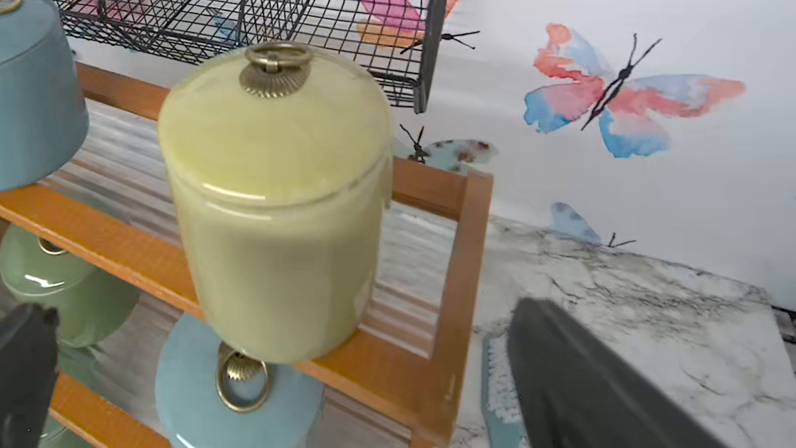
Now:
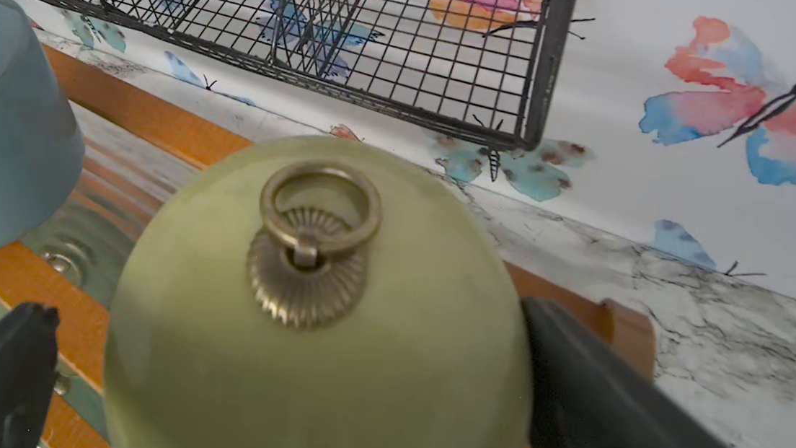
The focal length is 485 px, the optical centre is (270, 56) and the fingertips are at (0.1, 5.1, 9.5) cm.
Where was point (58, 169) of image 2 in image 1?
[70, 132]
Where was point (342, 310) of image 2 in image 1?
[292, 89]
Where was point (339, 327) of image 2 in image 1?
[290, 97]
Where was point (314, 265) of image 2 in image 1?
[276, 70]
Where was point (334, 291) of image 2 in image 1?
[288, 81]
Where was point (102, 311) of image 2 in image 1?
[112, 222]
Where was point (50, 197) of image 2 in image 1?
[63, 151]
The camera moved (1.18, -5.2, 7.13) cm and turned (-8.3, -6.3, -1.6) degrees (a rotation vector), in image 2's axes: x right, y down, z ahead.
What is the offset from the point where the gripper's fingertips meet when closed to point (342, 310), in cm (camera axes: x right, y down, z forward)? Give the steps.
Same point in image 1: (292, 89)
Lens distortion: small
Corrected for the turn = (292, 89) rotated by (8.3, 6.3, 1.6) degrees = (346, 20)
Parallax in y = 20 − 310 = -290 px
Pixels from centre = 20 − 56 = -36 px
Depth = (focal length × move down − pixels from centre × move ahead) / parallax = (485 × (-5.2) − (-36) × 7.13) / (-290) = (-2522 − (-256.68)) / (-290) = -2265.32 / (-290) = 7.8 cm
Right of the camera ≈ 1.2 cm
Down from the camera ≈ 3.8 cm
Offset = (right, down, depth) − fingertips = (1.2, 3.8, 7.8) − (0.1, 5.1, 9.5) = (1.1, -1.3, -1.7) cm
If I closed now, would that point be between the fingertips? no
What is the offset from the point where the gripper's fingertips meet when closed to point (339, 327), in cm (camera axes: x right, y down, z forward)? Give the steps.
Same point in image 1: (290, 97)
Lens distortion: small
Corrected for the turn = (290, 97) rotated by (8.3, 6.3, 1.6) degrees = (344, 28)
Parallax in y = 28 − 327 = -299 px
Pixels from centre = 28 − 56 = -28 px
Depth = (focal length × move down − pixels from centre × move ahead) / parallax = (485 × (-5.2) − (-28) × 7.13) / (-299) = (-2522 − (-199.64)) / (-299) = -2322.36 / (-299) = 7.8 cm
Right of the camera ≈ 1.1 cm
Down from the camera ≈ 4.0 cm
Offset = (right, down, depth) − fingertips = (1.1, 4.0, 7.8) − (0.1, 5.1, 9.5) = (1.0, -1.1, -1.7) cm
If I closed now, would that point be between the fingertips? maybe
